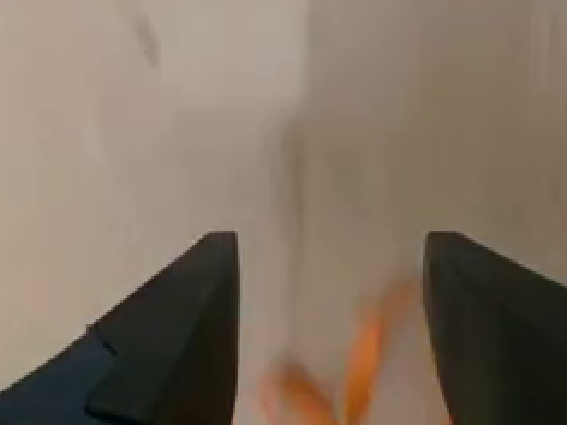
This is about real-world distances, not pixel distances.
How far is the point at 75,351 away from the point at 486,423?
0.046 metres

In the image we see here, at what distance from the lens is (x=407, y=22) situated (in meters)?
0.166

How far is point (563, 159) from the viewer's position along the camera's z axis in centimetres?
16.6

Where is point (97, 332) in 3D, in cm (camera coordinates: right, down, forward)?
(-1.8, 1.1, 7.5)

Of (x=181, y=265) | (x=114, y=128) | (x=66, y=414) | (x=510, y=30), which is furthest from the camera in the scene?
(x=114, y=128)

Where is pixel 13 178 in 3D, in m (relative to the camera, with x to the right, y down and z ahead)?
(-0.067, -0.008, 0.191)

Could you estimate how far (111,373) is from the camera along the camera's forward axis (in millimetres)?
67

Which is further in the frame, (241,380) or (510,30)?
(241,380)

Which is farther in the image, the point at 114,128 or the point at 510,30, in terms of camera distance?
the point at 114,128

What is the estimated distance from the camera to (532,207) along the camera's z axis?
0.169m

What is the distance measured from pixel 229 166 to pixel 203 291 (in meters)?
0.097

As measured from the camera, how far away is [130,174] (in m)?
0.185

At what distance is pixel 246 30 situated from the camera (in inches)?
6.79

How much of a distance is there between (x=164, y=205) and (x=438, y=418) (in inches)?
3.15

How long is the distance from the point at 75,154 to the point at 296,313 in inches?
2.55

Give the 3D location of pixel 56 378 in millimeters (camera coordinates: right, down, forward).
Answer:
(-19, 14, 66)

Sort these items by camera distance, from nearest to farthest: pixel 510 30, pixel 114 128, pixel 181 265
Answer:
pixel 181 265, pixel 510 30, pixel 114 128

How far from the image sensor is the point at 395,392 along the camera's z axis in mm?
184

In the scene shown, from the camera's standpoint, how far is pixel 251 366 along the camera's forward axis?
0.189 meters

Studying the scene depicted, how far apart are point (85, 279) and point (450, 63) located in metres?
0.101

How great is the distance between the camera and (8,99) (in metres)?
0.187

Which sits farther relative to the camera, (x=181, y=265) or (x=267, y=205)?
(x=267, y=205)
